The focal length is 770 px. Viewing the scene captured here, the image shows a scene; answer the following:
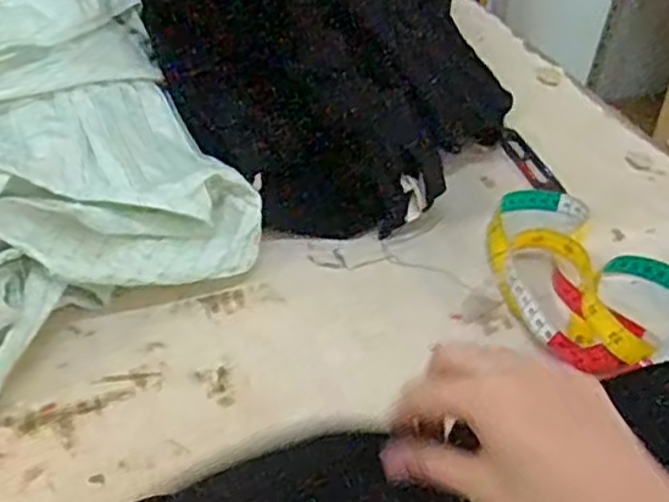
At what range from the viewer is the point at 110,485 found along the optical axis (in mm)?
423

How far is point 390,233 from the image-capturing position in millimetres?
592

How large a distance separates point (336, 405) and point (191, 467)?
9.4cm

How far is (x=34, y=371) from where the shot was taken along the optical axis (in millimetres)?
477

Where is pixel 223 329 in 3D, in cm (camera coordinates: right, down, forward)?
(-7.3, 5.2, 51.8)

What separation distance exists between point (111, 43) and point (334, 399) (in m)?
0.285

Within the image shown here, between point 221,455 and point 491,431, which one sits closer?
point 491,431

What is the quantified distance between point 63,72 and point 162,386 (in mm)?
204

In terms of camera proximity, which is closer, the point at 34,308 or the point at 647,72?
the point at 34,308

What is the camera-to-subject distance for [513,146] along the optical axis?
0.698 m

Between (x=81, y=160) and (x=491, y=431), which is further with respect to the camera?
(x=81, y=160)

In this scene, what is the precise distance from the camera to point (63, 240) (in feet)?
1.537

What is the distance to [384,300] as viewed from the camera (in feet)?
1.801

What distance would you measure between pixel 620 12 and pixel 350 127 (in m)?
1.399

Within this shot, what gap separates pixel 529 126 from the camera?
72.3 centimetres

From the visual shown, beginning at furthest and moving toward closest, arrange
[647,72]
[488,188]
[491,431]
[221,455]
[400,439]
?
1. [647,72]
2. [488,188]
3. [221,455]
4. [400,439]
5. [491,431]

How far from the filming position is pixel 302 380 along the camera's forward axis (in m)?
0.489

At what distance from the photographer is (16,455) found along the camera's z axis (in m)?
0.433

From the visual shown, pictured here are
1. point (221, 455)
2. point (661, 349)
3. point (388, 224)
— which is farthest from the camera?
point (388, 224)

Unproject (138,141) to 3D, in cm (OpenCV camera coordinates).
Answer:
(-12.7, -7.1, 50.9)

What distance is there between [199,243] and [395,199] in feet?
0.499

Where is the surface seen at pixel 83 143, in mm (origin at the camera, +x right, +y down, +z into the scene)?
(-154, -66, 483)

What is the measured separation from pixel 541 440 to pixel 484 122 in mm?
436
